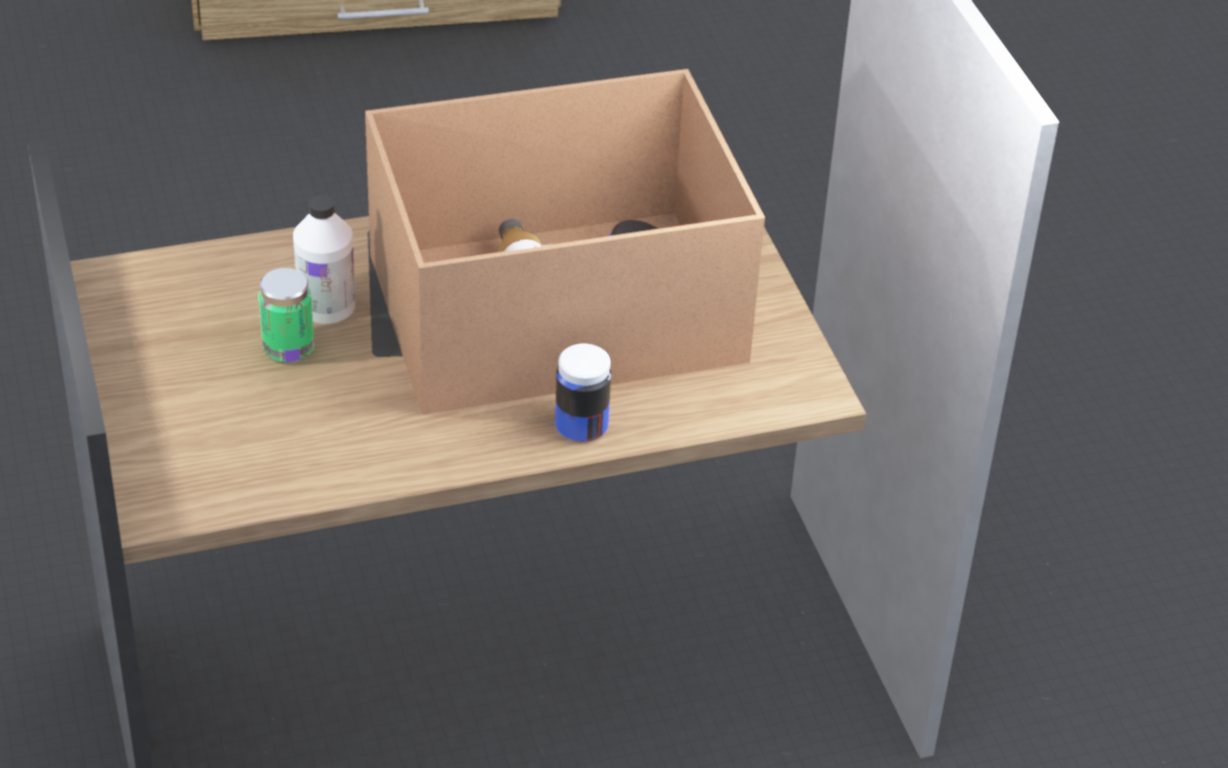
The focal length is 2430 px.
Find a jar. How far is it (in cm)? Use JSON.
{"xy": [582, 393], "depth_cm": 273.0}
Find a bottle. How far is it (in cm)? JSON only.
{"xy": [326, 260], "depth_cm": 286.0}
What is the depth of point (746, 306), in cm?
283.8
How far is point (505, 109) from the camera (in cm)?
292.2
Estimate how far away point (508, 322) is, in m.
2.752
